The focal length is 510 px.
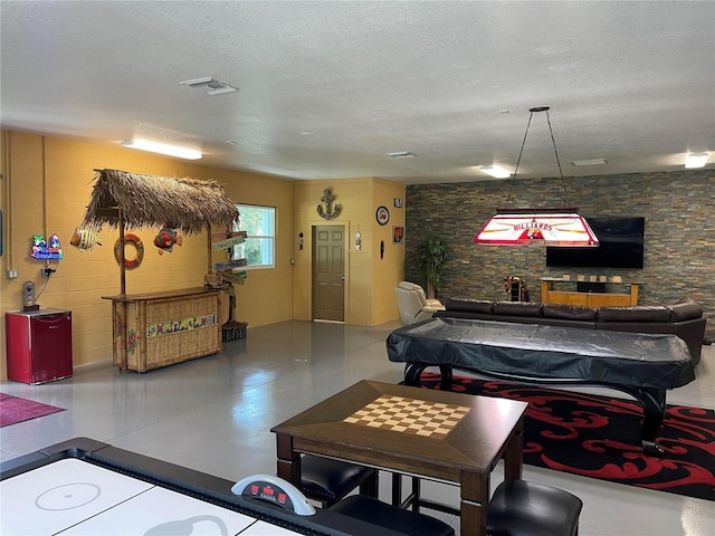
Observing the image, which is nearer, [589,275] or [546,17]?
[546,17]

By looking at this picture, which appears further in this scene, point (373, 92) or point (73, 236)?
point (73, 236)

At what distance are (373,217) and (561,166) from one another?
3408 mm

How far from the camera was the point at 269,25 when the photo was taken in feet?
9.41

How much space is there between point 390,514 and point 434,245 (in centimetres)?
889

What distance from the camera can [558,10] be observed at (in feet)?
8.79

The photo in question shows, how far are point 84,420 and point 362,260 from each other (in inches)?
242

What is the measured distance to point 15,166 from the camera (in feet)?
19.1

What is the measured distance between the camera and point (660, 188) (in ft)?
29.9

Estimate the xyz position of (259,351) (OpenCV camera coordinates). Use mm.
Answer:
(-1440, 1226, 7574)

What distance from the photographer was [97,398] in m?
5.25

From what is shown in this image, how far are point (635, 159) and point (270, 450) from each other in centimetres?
673

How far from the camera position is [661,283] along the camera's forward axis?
9.14 meters

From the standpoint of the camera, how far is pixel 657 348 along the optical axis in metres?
4.13

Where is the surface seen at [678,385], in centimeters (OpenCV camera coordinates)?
(228, 84, 365)

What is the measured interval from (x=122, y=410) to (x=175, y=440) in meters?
1.06

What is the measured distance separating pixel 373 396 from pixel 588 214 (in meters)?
8.29

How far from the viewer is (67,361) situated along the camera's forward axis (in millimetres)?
5961

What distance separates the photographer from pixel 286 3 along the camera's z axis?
2.61 metres

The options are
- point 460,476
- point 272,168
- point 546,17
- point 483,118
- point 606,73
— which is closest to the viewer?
point 460,476

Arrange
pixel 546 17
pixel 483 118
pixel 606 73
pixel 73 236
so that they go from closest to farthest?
pixel 546 17, pixel 606 73, pixel 483 118, pixel 73 236

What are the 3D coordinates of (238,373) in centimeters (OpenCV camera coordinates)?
(-145, 129, 628)
